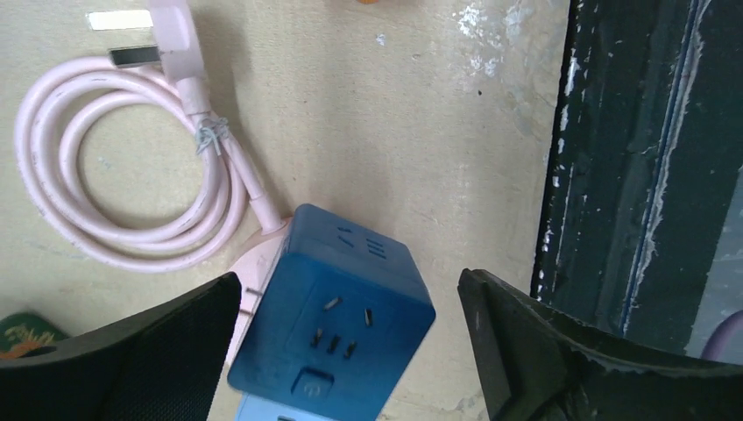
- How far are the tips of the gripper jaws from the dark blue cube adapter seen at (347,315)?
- 0.022 metres from the fingertips.
